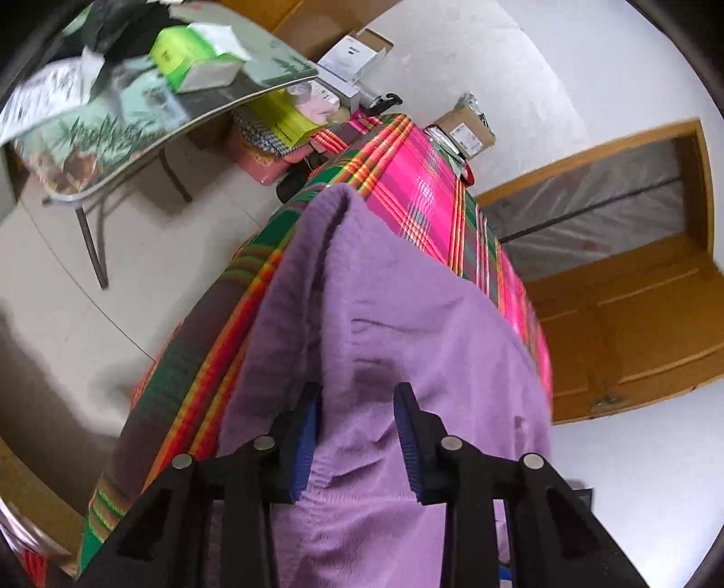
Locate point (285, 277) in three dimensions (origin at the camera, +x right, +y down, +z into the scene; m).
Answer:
(-0.033, -0.018, 0.119)

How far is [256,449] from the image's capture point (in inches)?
2.80

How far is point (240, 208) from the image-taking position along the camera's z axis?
87.2cm

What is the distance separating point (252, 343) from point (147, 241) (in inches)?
32.21

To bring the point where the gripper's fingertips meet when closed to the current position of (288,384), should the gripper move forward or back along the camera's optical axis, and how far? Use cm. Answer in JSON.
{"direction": "back", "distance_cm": 2.1}

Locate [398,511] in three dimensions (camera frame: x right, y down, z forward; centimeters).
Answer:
(2.2, 11.2, 13.0)

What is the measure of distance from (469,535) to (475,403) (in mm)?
212

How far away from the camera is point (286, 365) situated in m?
0.11

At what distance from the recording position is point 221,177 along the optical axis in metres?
0.84

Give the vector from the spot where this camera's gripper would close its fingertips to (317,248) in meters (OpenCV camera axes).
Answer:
(-0.020, -0.068, 0.000)

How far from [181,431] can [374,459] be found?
0.09 metres

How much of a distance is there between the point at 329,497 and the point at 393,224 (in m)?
0.20

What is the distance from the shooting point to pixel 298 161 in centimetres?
87.9

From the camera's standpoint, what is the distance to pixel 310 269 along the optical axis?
127mm

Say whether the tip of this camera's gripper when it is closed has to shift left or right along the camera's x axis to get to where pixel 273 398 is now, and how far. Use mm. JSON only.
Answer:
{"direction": "left", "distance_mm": 34}

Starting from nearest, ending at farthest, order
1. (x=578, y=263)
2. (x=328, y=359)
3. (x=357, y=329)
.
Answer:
(x=328, y=359) → (x=357, y=329) → (x=578, y=263)

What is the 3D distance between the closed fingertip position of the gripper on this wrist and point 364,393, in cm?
0.4

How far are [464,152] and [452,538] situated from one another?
1.18 metres

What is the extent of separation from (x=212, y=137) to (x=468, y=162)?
1.08 meters

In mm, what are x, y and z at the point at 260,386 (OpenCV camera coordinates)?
(-39, 28, 103)

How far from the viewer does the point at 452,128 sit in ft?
2.76

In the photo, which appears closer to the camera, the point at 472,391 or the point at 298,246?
the point at 298,246

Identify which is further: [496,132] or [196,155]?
[496,132]

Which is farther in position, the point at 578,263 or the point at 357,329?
the point at 578,263

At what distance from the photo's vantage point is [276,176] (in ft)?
3.06

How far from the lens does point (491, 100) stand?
0.78 m

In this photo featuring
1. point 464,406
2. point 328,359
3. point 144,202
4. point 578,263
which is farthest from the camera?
point 578,263
